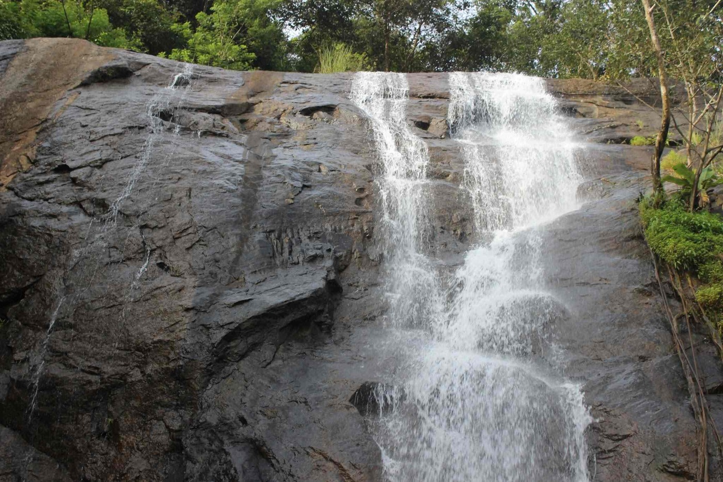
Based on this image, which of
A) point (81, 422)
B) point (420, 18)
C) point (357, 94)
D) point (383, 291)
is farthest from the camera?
point (420, 18)

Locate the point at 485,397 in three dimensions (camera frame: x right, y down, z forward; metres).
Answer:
(1.36, 1.71, 6.03)

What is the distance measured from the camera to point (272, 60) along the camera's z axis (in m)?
18.3

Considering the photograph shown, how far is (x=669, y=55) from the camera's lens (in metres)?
9.94

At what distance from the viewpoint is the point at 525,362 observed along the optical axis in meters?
6.52

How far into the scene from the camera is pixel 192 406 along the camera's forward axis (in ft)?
20.0

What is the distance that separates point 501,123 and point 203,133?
6.53m

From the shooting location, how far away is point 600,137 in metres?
11.6

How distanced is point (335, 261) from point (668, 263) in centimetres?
442

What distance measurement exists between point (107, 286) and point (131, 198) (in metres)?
1.56

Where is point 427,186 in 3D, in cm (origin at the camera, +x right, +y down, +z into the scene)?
(114, -94, 957)

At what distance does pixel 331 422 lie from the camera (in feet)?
19.6

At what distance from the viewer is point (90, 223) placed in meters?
7.69

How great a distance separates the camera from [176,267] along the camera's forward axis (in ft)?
23.7

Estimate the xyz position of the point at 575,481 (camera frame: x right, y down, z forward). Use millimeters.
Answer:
(2085, 2345, 5379)

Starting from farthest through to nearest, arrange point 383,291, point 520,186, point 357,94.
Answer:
1. point 357,94
2. point 520,186
3. point 383,291

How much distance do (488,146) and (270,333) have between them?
616cm

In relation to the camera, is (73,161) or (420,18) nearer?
(73,161)

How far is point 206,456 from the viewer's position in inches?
228

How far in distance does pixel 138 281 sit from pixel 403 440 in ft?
12.6

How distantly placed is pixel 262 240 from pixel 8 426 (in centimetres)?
371

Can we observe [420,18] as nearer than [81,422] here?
No
